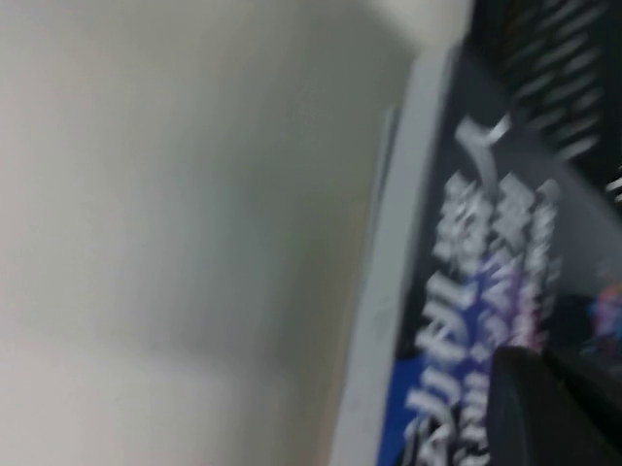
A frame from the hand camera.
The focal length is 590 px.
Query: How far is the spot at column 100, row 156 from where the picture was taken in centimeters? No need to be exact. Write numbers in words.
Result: Twenty-one centimetres
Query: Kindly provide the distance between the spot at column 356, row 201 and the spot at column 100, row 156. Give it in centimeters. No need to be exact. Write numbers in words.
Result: Thirteen centimetres
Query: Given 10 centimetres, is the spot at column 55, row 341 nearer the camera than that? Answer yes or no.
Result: No
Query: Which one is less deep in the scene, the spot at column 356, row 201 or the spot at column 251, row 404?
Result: The spot at column 251, row 404
